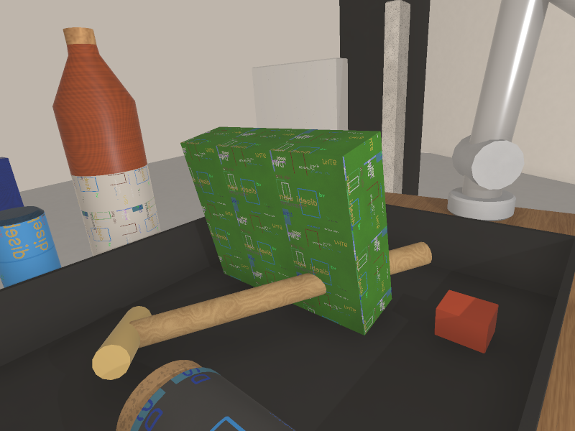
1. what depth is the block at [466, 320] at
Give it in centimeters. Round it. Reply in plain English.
From the lens, the block at [466, 320] is about 32 cm away.
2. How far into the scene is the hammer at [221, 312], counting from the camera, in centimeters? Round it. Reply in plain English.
Along the camera's viewing axis, the hammer at [221, 312] is 33 cm out.
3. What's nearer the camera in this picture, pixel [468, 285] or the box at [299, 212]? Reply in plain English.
In the comparison between pixel [468, 285] and the box at [299, 212], the closer to the camera is the box at [299, 212].
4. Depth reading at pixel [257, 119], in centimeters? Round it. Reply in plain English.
Relative to the camera, pixel [257, 119] sits at a depth of 165 cm.
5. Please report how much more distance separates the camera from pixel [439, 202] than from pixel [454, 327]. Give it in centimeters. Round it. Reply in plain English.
The distance from the camera to pixel [439, 202] minus the distance to pixel [454, 327] comes out to 39 cm.
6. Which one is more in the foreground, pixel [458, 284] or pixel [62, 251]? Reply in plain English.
From the camera's viewpoint, the closer of pixel [458, 284] and pixel [62, 251] is pixel [458, 284].
